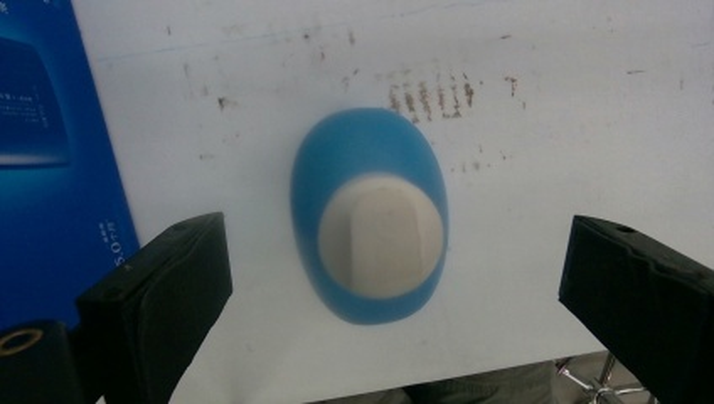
Prompt: What's the depth of pixel 598,127 in this frame? Write numbers in words.
Response: two hundred eighty-four millimetres

Prompt: quick check: pixel 662,207 or pixel 37,229 closer to cam?
Response: pixel 37,229

Prompt: So how far away from us is pixel 231,307 in this picture? Write numbers in words.
Response: two hundred ninety-five millimetres

Prompt: How much distance separates the camera from pixel 364,207? Write numbers in words.
Response: ninety-two millimetres

Prompt: So how far away from us is pixel 433,315 in this picture? Write numbers in words.
Response: three hundred eight millimetres

Prompt: Now find how far pixel 364,207 is from pixel 37,229. Write numbers in words.
Response: one hundred ninety-six millimetres

Prompt: For this image, determine the depth of pixel 250,317. Write numbers in words.
Response: two hundred ninety-eight millimetres

